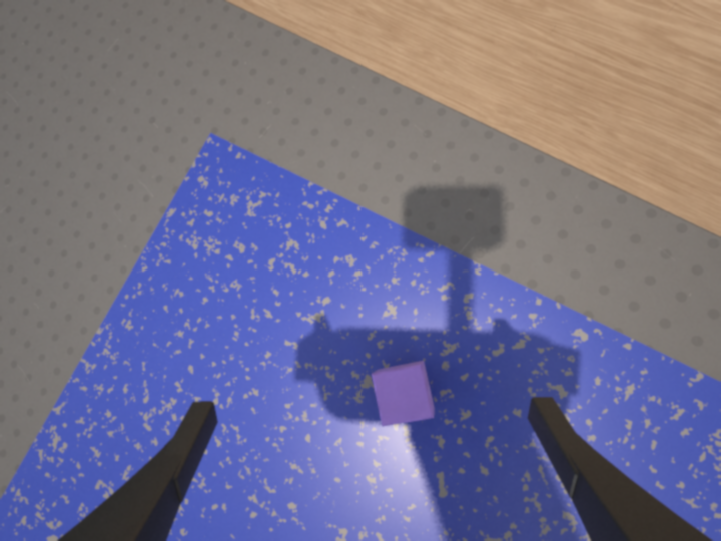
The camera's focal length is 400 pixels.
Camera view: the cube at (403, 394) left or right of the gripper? Right.
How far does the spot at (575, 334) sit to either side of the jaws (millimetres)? It comes to 131 mm right.
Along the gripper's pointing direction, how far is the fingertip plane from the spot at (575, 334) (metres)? Approximately 0.109 m.
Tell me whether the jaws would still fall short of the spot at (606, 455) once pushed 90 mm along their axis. no
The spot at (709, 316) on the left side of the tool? no
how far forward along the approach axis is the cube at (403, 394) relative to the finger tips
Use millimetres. Something like 82 mm.
